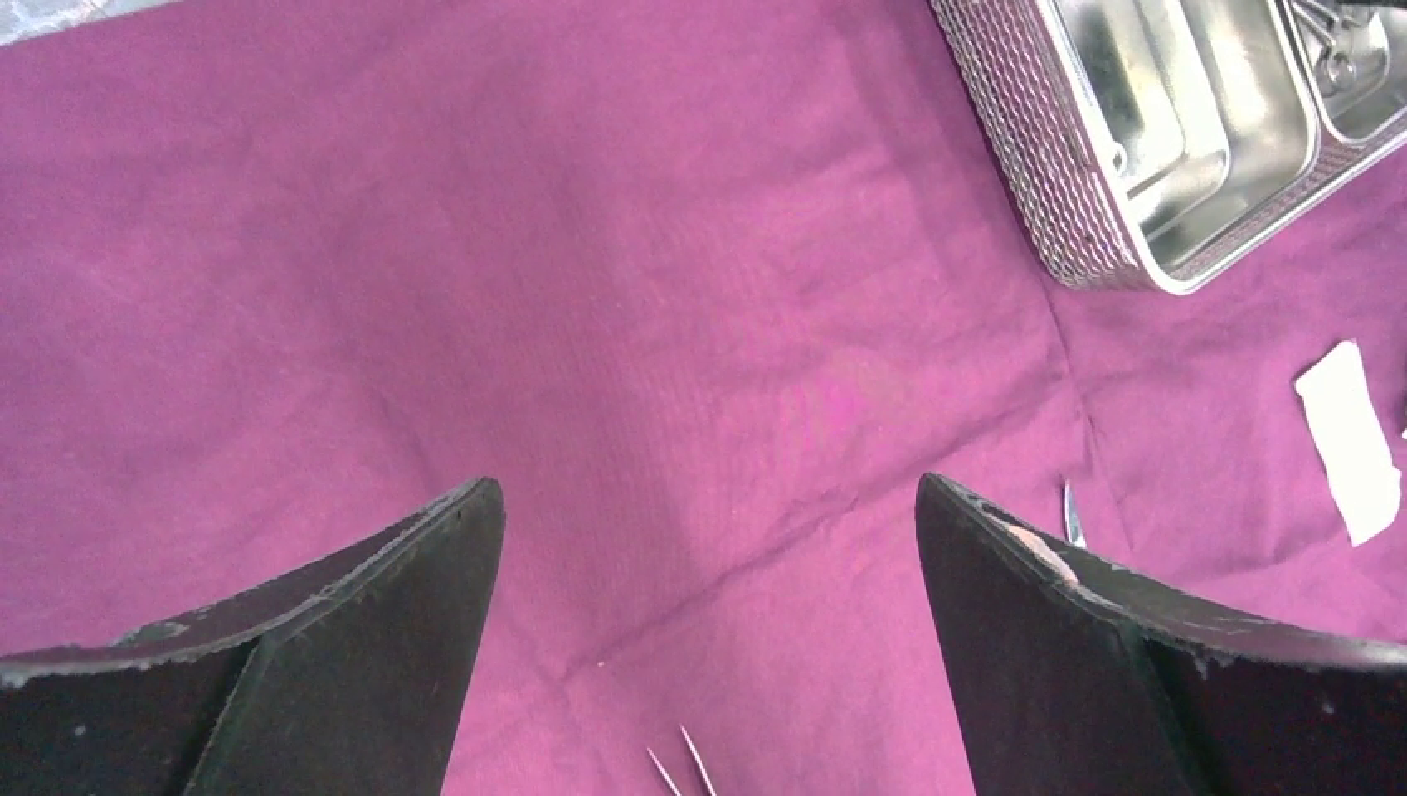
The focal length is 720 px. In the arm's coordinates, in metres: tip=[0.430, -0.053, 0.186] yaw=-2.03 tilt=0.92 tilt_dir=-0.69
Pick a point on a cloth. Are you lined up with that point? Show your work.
Cloth: at (588, 249)
Spot straight below the gripper: (594, 445)
Gap right in the image: about -0.003 m
Gap up in the image: about 0.085 m
Image right, in the arm's axes = (cos(yaw), sin(yaw)) = (cos(-2.03), sin(-2.03)) = (-0.443, -0.896)
Image up, in the arm's axes = (-sin(yaw), cos(yaw)) = (0.896, -0.443)
Move = gap right * image right + gap up * image up = -0.003 * (-0.443, -0.896) + 0.085 * (0.896, -0.443) = (0.077, -0.035) m
Goal = tip + move = (0.430, -0.053) + (0.077, -0.035) = (0.507, -0.088) m
Length of the move = sqrt(0.077^2 + (-0.035)^2) = 0.085 m
Lined up (within 0.02 m)? 0.085 >= 0.02, so no
